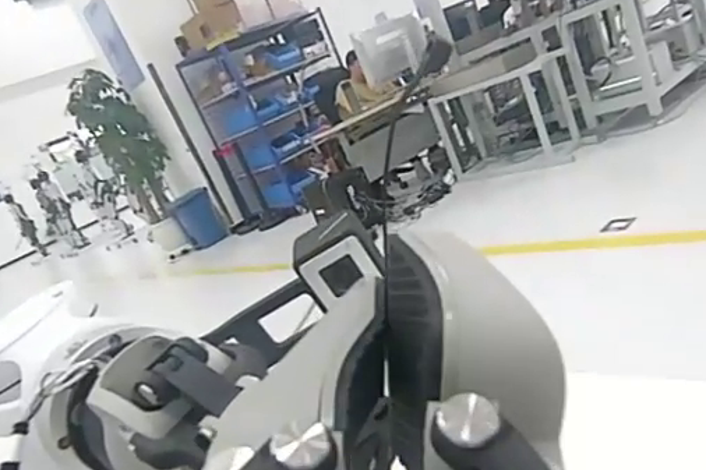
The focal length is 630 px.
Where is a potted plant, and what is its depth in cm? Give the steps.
Position in the image: (102, 106)
Edge pixels: (78, 74), (170, 204)
Apparent size = sqrt((170 - 78)**2 + (204 - 74)**2) = 159 px
Real size ~ 135.6 cm
Distance from the camera = focal length * real size / apparent size = 630 * 135.6 / 159 = 537.3 cm
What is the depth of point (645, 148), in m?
3.410
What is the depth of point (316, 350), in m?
0.102
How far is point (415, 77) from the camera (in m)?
4.190
